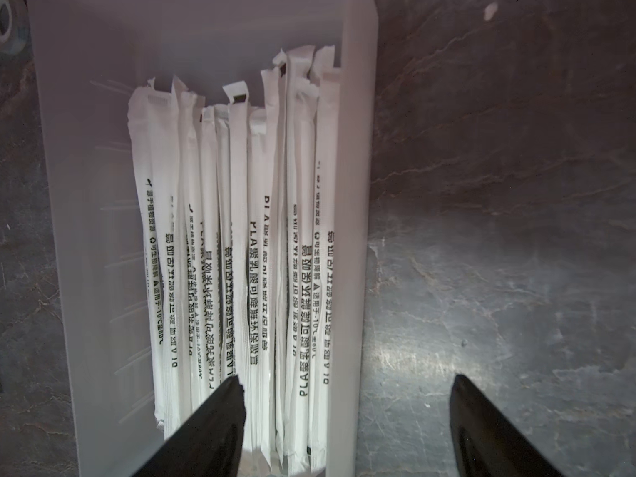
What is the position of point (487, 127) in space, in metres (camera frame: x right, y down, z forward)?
(0.087, -0.053, 0.135)

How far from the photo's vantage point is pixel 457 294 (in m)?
0.150

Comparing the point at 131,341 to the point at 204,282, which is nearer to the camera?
the point at 204,282

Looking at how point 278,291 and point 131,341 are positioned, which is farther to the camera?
point 131,341

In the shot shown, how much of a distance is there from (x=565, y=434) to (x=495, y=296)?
0.078 m

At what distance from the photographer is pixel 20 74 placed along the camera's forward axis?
257 mm

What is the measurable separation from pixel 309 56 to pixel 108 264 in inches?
7.12

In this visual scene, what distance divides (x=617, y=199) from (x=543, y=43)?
3.03 inches

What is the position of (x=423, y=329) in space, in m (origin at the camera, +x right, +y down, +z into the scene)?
(0.062, 0.050, 0.160)

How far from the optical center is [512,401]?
0.147 meters

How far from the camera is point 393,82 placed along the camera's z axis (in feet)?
0.487

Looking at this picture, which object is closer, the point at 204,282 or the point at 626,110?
the point at 626,110

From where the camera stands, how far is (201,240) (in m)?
0.197

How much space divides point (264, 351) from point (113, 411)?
4.61 inches

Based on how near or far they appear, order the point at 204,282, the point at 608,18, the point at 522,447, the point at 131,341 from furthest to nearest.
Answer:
1. the point at 131,341
2. the point at 204,282
3. the point at 608,18
4. the point at 522,447

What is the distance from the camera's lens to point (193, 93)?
189 millimetres

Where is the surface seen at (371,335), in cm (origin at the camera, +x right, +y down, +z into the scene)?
(3.4, 5.6, 17.3)

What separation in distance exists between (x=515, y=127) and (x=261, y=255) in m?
0.158

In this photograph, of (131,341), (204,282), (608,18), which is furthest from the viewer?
(131,341)

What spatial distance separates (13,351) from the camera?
315 mm

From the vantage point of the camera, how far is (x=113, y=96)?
0.200 meters

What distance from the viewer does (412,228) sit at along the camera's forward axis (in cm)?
15.5

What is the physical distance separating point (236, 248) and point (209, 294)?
0.038 metres
